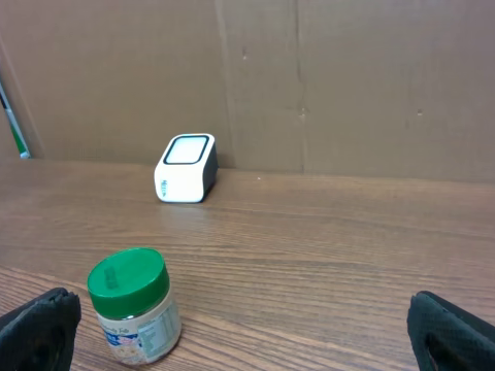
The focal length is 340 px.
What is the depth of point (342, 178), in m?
0.607
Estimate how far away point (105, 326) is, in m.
0.272
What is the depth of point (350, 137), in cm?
59.2
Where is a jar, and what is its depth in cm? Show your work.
Location: (130, 288)
Opposite edges: (98, 319), (172, 294)
Size in the image = √((172 − 98)² + (319 − 294)²) = 78 px
Actual size ≈ 6.1 cm
Distance from the camera = focal length × actual size / size in the image = 340 × 6.1 / 78 = 26.6 cm
